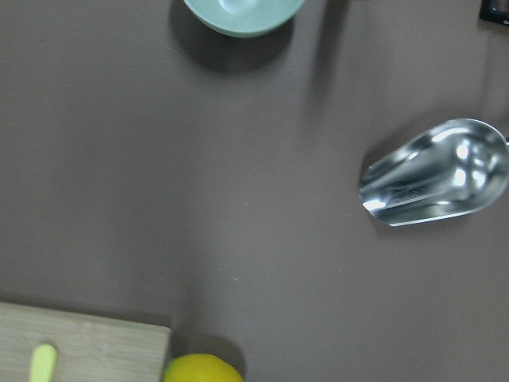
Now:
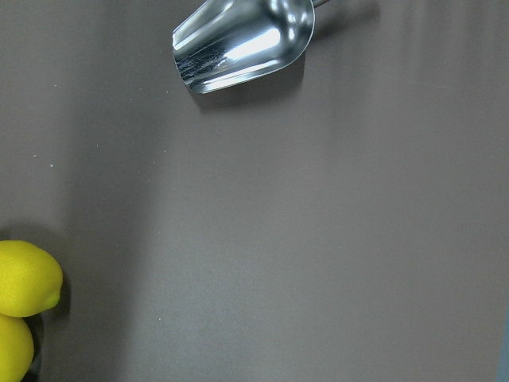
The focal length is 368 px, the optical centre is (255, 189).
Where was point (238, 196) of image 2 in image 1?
[401, 316]
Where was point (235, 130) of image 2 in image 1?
[404, 255]
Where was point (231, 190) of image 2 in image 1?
[395, 310]
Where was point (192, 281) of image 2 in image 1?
out of view
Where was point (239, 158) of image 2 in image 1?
[405, 281]
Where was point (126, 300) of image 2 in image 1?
out of view
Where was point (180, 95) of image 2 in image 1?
[358, 218]
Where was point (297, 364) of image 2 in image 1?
out of view
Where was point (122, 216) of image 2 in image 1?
[294, 328]
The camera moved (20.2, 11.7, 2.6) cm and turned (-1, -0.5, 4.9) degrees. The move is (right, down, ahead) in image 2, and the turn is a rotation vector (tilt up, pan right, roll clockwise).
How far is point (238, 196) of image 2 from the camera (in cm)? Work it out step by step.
In image 1: (401, 316)
Lens distortion: small
With the camera's turn undone = (401, 316) rotated by (1, 0.5, -4.9) degrees = (414, 296)
Disparity in x = 414 − 238 = 176 px
Pixels from centre = 414 − 255 = 159 px
Depth = (focal length × move right − pixels from centre × move ahead) / disparity = (368 × 20.2 − 159 × 2.6) / 176 = (7433.6 − 413.4) / 176 = 7020.2 / 176 = 39.9 cm
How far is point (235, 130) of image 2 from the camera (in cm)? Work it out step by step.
In image 1: (404, 255)
Lens distortion: small
With the camera's turn undone = (404, 255) rotated by (1, 0.5, -4.9) degrees = (412, 236)
Disparity in x = 412 − 235 = 177 px
Pixels from centre = 412 − 255 = 157 px
Depth = (focal length × move right − pixels from centre × move ahead) / disparity = (368 × 20.2 − 157 × 2.6) / 177 = (7433.6 − 408.2) / 177 = 7025.4 / 177 = 39.7 cm
